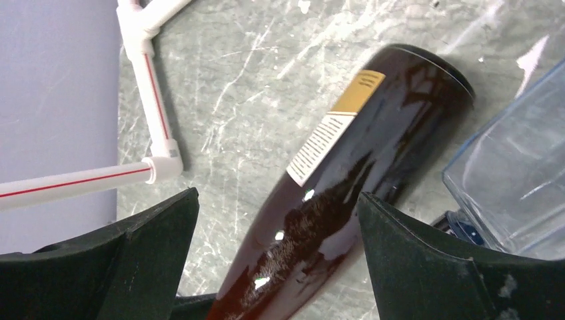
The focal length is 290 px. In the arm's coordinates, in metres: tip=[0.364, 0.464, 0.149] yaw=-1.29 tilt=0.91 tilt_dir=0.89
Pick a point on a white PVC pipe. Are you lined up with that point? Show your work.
White PVC pipe: pixel (34, 191)
Going straight down, the gripper lands at: (301, 185)
Gap right in the picture ≈ -0.238 m
Gap up in the picture ≈ -0.028 m
Picture right, in the arm's axes = (cos(yaw), sin(yaw)) = (cos(-1.29), sin(-1.29)) = (0.277, -0.961)
Picture up, in the arm's axes = (-sin(yaw), cos(yaw)) = (0.961, 0.277)
Move = gap right × picture right + gap up × picture up = -0.238 × (0.277, -0.961) + (-0.028) × (0.961, 0.277) = (-0.093, 0.221) m
New position = tip + move = (0.364, 0.464) + (-0.093, 0.221) = (0.271, 0.685) m
Distance to move = √((-0.093)² + 0.221²) = 0.240 m
Lined up (within 0.02 m)? 0.240 ≥ 0.02, so no
